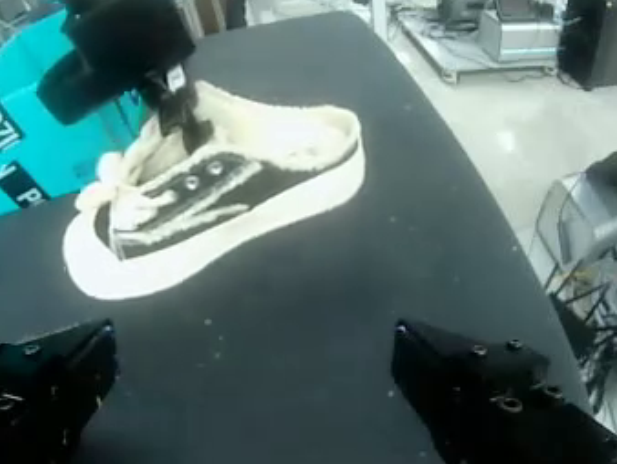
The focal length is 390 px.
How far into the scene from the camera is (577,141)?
1.411 metres

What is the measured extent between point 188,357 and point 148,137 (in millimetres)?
173

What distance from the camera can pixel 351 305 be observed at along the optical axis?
11.97 inches

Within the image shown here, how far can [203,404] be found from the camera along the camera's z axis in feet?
0.865

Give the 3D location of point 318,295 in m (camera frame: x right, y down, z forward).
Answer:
(0.009, 0.052, 0.314)

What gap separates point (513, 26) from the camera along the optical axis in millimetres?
1518

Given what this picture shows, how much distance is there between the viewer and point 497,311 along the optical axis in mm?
284

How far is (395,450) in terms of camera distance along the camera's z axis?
0.759 ft

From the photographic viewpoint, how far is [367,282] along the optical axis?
0.316 meters

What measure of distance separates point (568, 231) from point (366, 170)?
829 mm

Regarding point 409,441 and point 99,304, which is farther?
point 99,304

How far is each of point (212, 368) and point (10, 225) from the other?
36.1 centimetres

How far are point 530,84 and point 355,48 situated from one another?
1.638 meters

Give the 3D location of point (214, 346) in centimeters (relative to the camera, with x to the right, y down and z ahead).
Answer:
(-7.2, 9.2, 29.3)

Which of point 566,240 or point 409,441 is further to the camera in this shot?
point 566,240

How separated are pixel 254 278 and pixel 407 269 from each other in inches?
5.14

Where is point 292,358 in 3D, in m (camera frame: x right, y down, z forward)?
(-0.010, 0.096, 0.282)

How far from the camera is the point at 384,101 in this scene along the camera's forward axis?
1.537 ft

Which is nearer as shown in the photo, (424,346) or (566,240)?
(424,346)

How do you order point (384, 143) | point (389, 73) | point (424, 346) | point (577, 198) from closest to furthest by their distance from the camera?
point (424, 346)
point (384, 143)
point (389, 73)
point (577, 198)

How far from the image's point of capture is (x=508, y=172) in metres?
1.343

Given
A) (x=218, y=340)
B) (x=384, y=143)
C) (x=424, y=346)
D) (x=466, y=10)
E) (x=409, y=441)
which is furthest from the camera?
(x=466, y=10)

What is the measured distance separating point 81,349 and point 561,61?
93.93 inches
